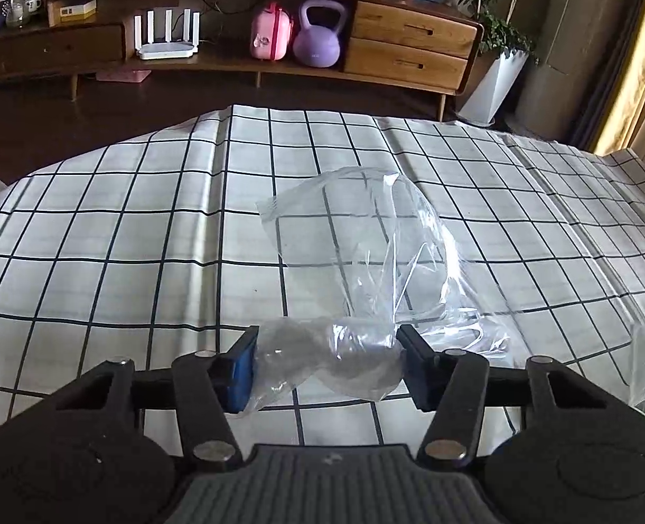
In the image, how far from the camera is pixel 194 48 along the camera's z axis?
1.314m

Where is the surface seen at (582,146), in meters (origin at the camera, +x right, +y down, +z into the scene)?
(1.170, -0.503, 1.441)

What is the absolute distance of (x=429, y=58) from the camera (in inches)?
52.81

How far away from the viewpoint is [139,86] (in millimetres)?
1393

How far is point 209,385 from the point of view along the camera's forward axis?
84 millimetres

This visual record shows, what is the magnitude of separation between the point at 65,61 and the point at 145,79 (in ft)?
1.245

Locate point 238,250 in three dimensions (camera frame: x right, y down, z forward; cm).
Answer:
(-5.3, -0.7, 24.8)

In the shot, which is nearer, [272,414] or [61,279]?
[272,414]

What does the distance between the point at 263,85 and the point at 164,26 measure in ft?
1.608

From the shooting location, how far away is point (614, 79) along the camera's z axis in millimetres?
1186

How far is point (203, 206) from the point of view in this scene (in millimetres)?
269

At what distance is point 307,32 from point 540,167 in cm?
116.5

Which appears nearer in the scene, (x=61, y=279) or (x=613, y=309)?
(x=61, y=279)

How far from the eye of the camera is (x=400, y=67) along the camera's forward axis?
1.362 meters

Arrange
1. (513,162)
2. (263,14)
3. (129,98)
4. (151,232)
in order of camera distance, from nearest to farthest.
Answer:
(151,232) < (513,162) < (263,14) < (129,98)

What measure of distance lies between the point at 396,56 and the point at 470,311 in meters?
1.370

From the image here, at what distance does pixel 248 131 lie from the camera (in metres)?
0.346

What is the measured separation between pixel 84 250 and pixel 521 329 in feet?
0.954

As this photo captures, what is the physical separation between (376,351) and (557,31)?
1.831 meters

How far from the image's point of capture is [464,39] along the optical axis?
50.71 inches

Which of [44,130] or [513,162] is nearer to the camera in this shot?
[513,162]

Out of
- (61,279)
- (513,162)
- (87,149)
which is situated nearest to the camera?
(61,279)

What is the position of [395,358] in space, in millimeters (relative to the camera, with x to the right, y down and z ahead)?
(25, 33, 130)
